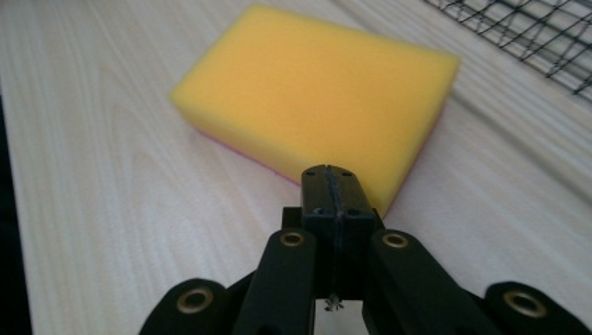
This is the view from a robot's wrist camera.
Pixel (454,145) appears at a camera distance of 13.4 cm.
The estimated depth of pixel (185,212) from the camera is 14.4 cm.
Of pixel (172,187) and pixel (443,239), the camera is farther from pixel (172,187).
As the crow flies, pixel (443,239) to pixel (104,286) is 14.7 cm.
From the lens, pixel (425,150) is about 13.5 cm away.
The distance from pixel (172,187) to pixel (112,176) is 3.9 cm.
